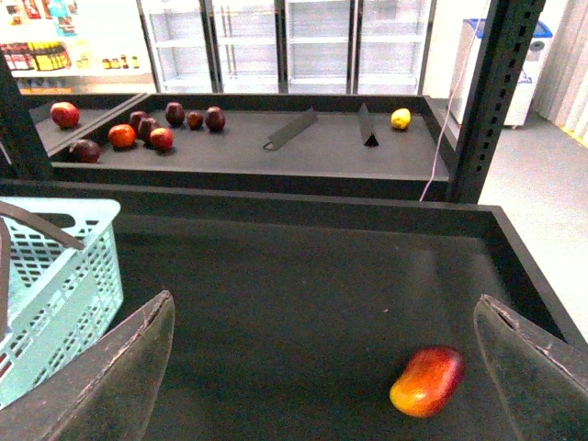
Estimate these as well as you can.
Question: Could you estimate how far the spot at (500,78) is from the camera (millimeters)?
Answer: 629

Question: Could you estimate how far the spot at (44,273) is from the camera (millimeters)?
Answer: 425

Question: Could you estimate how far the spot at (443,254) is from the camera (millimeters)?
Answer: 742

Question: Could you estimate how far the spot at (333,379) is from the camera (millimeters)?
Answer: 512

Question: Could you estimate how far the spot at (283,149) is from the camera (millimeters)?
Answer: 1197

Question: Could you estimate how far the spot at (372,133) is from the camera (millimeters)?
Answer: 1209

